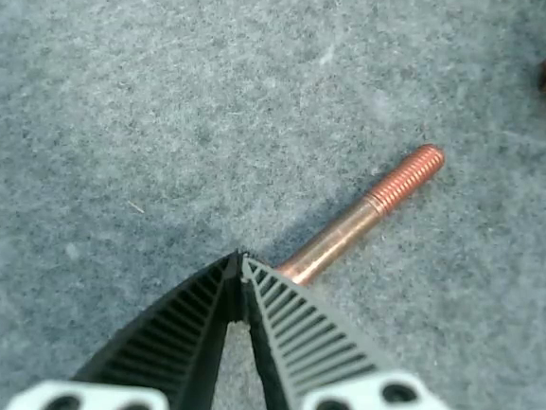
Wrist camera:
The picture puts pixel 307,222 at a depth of 5 inches.
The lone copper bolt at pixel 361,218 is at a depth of 5 inches.
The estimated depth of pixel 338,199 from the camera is 5 inches.
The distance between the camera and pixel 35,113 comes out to 5 inches.
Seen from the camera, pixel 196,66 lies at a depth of 6 inches.
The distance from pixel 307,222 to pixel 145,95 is 3 inches.
